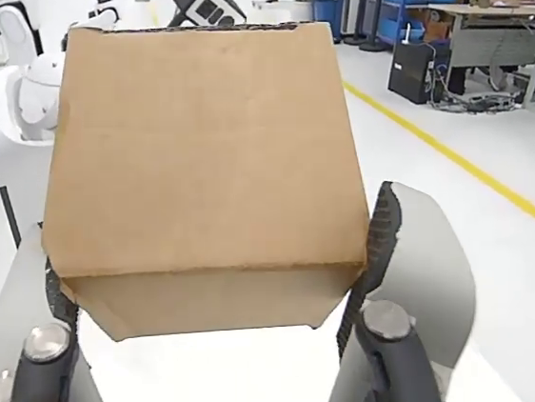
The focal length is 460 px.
Question: Quick check: width of the boxy brown cardboard carton at [208, 198]? Report lengths in m.
Answer: roughly 0.080 meters

